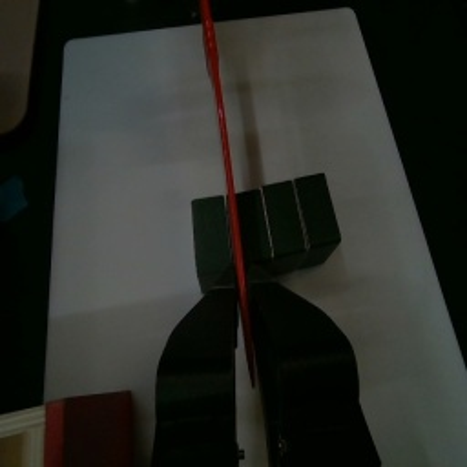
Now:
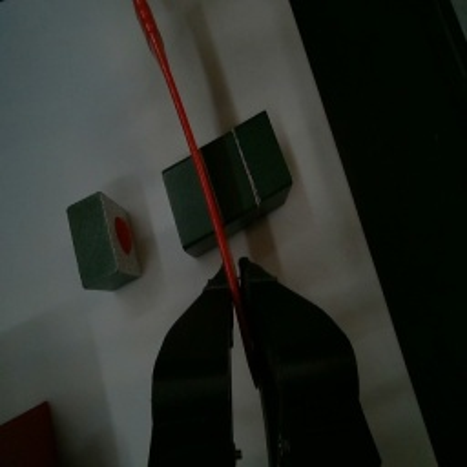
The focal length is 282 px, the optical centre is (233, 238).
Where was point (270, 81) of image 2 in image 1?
[364, 154]
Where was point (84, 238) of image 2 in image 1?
[206, 235]
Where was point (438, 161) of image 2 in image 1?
out of view
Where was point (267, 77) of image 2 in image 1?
[361, 150]
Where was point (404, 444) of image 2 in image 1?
out of view
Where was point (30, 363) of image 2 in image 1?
[114, 346]
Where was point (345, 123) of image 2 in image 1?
[427, 204]
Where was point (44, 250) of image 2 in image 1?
[145, 243]
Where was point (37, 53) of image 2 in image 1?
[165, 81]
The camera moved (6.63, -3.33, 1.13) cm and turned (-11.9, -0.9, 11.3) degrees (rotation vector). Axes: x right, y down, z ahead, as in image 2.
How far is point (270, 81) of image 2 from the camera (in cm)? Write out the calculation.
Same point in image 1: (364, 154)
Lens distortion: small, but non-square pixels can throw off triangulation
Depth by eye ≈ 19.5 cm
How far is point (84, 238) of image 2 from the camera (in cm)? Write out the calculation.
Same point in image 1: (206, 235)
Lens distortion: small
Without the rotation = (206, 235) rotated by (11.9, 0.9, -11.3) degrees = (204, 181)
Parallax in x = 204 − 84 = 120 px
Pixels from centre = 204 − 233 = -29 px
Depth = (focal length × move right − pixels from centre × move ahead) ÷ parallax = (282 × 6.63 − (-29) × 1.13) ÷ 120 = (1869.66 − (-32.77)) ÷ 120 = 1902.43 ÷ 120 = 15.9 cm
